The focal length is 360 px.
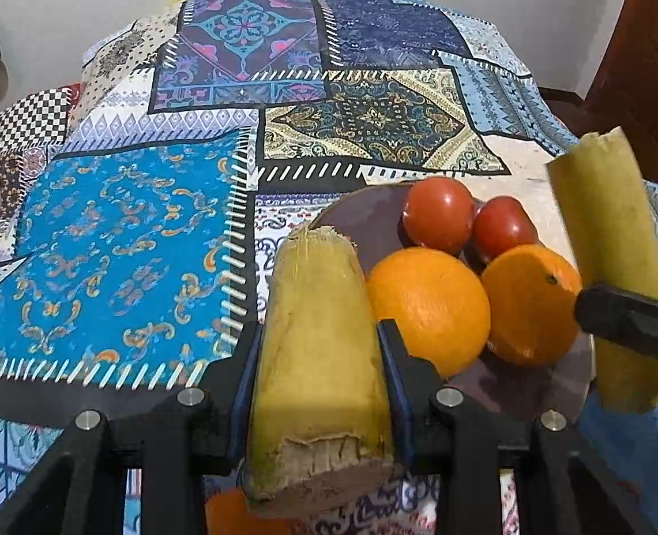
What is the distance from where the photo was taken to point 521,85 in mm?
429

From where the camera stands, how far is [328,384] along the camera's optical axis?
3.31 inches

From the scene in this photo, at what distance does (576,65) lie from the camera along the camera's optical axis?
1490mm

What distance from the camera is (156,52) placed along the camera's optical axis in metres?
0.330

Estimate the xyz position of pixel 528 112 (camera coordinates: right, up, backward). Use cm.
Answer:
(27.9, 20.9, -40.0)

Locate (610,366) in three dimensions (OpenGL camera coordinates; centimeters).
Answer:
(10.5, -3.9, -9.8)

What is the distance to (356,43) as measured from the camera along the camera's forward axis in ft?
1.258

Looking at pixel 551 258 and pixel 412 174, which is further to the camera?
pixel 412 174

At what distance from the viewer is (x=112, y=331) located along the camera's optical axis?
17.0cm

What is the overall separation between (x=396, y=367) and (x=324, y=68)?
38.3cm

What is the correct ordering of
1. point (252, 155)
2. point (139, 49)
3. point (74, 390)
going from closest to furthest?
1. point (74, 390)
2. point (252, 155)
3. point (139, 49)

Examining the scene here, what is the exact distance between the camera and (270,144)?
0.919 feet

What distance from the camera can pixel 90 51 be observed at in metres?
0.445

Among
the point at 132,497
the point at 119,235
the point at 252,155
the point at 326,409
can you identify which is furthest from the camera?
the point at 252,155

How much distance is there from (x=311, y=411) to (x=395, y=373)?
26 millimetres

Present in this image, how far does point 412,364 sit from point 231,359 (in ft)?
0.165

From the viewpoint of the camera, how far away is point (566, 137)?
38.1cm

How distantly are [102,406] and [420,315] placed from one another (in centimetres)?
16.2

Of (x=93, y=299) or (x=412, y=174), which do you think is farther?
(x=412, y=174)

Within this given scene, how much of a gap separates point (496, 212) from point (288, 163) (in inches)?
6.40

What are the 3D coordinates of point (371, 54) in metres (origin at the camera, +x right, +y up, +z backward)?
(0.055, 0.264, -0.383)

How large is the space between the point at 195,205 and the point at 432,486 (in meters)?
0.229
